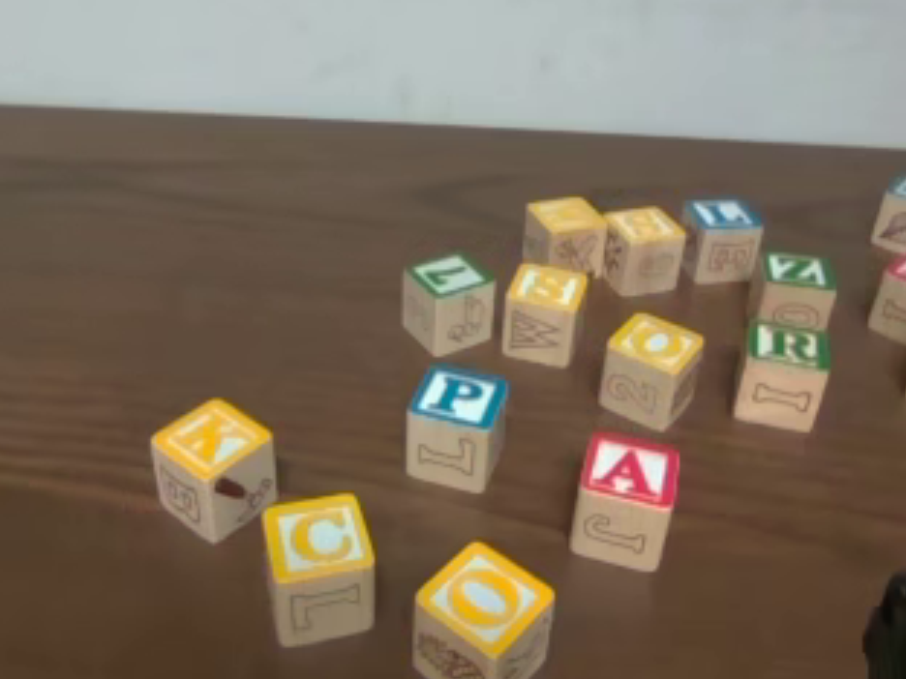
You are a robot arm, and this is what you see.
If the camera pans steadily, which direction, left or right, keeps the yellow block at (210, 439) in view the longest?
Left

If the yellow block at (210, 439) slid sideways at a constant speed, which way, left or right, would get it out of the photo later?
Right

